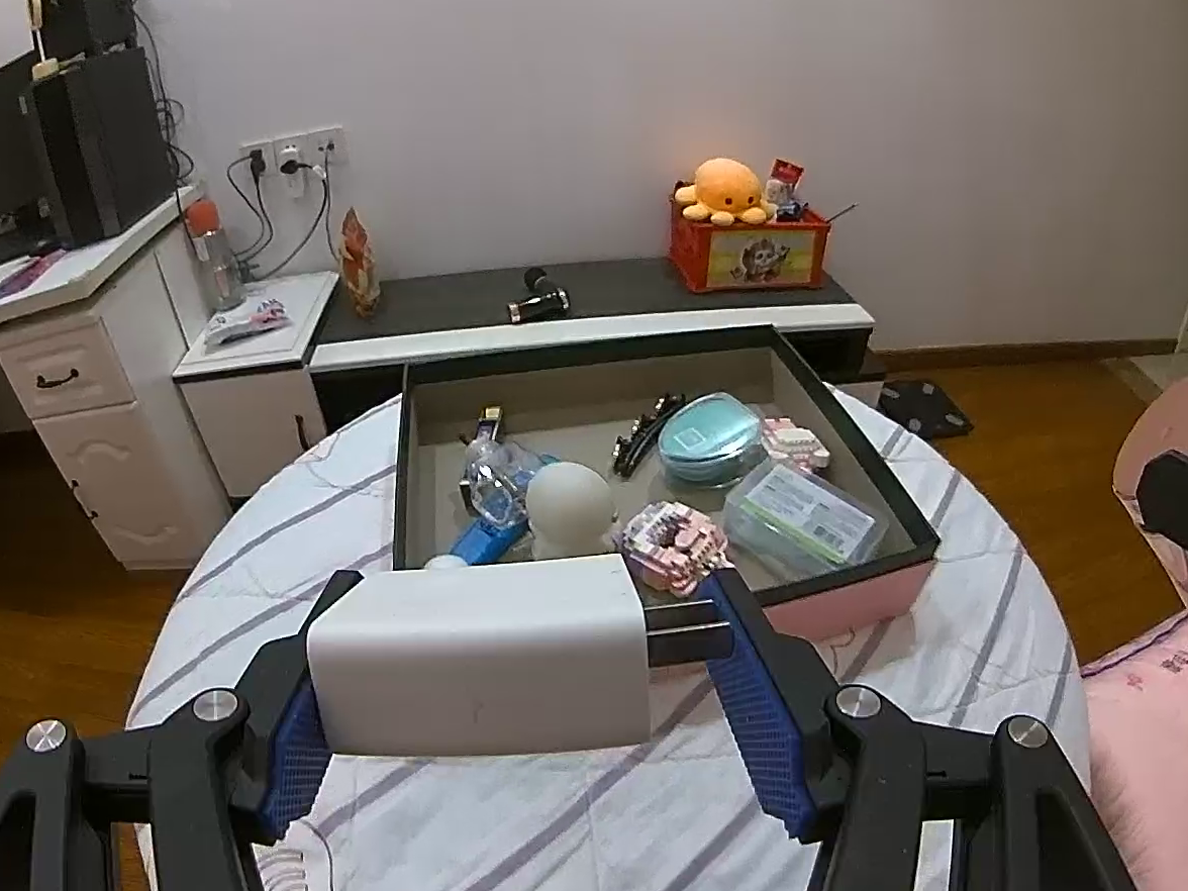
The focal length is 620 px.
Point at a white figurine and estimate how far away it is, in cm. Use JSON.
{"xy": [570, 499], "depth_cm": 30.9}
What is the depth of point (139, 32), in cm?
100.0
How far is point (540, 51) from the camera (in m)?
1.158
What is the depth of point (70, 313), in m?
0.854
